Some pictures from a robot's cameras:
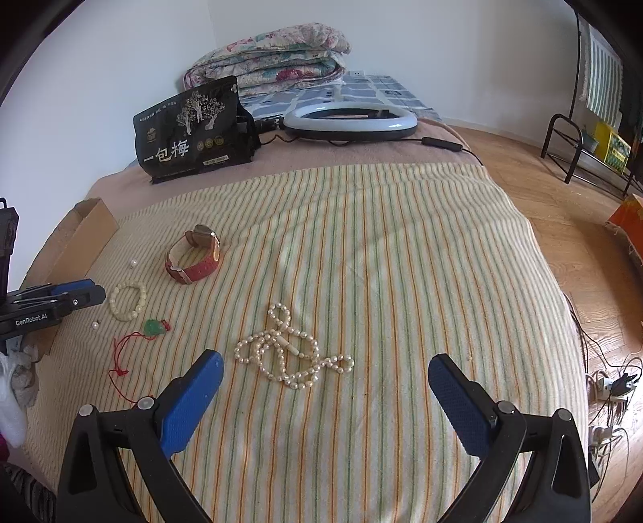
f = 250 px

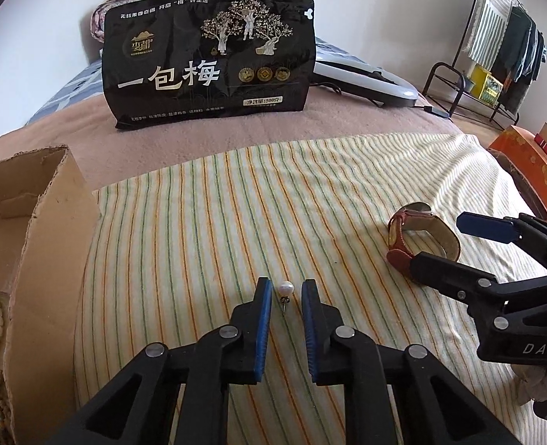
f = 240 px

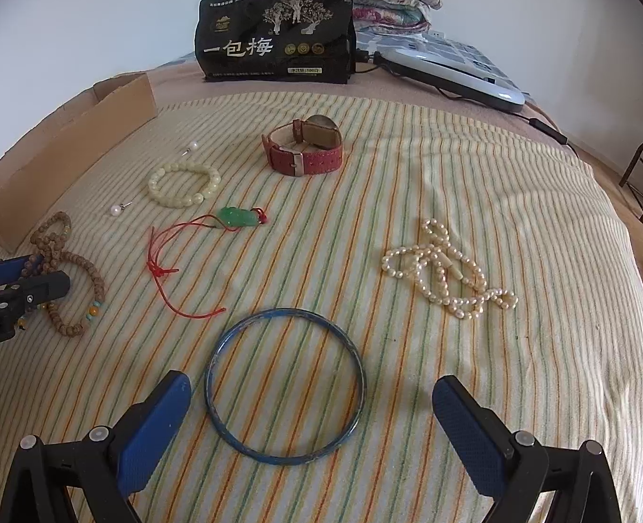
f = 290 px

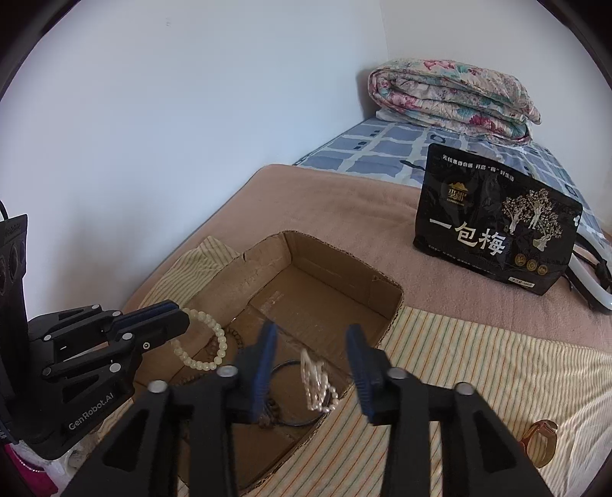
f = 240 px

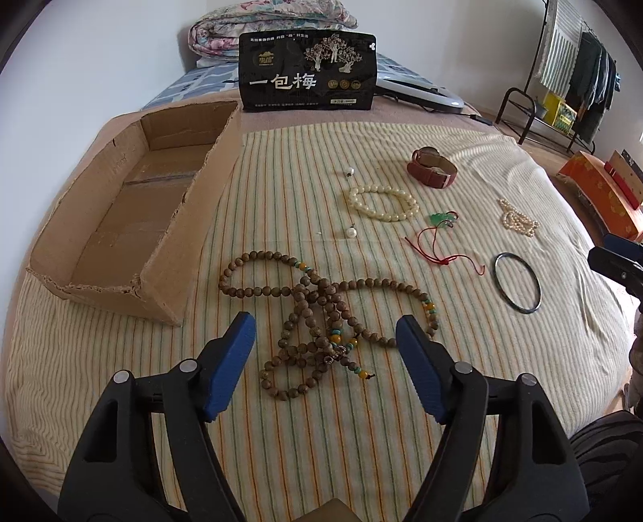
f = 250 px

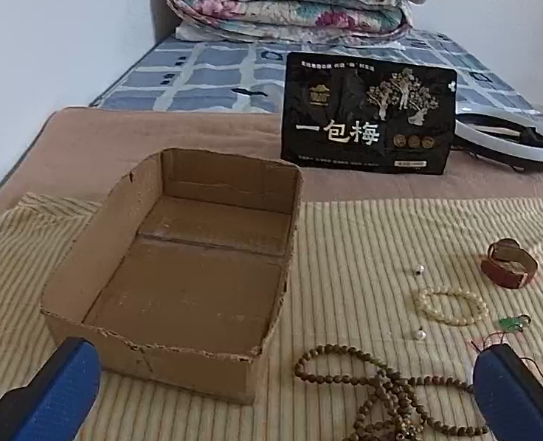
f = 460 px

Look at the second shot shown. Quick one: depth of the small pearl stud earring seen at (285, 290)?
That's 12.6 cm.
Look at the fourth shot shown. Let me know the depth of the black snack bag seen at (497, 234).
22.1 cm or so.
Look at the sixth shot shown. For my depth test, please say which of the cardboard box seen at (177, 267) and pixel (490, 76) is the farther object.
Probably pixel (490, 76).
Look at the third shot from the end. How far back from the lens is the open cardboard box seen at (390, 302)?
Roughly 22.2 cm from the viewpoint.
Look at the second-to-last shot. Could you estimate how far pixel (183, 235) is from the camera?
Maybe 14.5 cm.
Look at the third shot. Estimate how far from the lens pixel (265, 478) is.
It's 8.8 cm away.
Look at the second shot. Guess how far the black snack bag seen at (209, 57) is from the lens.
Close to 20.0 cm.
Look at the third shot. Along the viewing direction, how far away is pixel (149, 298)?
About 13.8 cm.
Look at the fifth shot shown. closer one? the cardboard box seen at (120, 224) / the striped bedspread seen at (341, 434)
the striped bedspread
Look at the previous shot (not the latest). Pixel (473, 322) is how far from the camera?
Depth: 16.4 cm.
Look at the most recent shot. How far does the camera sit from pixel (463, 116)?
Roughly 79.6 cm.
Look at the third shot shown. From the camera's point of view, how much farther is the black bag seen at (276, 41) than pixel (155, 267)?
16.8 cm, approximately.
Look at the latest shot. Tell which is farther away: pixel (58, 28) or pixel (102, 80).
Pixel (102, 80).
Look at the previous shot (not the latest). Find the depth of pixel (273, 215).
Depth: 21.6 cm.
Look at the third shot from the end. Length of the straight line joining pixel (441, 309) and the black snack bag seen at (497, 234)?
Roughly 12.3 cm.
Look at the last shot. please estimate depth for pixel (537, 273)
It's roughly 43.2 cm from the lens.
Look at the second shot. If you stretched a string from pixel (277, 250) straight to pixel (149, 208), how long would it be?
approx 9.6 cm
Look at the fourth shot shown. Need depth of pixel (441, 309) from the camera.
It's 24.2 cm away.
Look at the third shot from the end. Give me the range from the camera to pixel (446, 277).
The depth is 27.0 cm.
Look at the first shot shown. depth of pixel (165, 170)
That's 34.9 cm.
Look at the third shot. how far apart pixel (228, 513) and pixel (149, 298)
Close to 11.5 cm.
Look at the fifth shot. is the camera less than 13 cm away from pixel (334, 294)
no
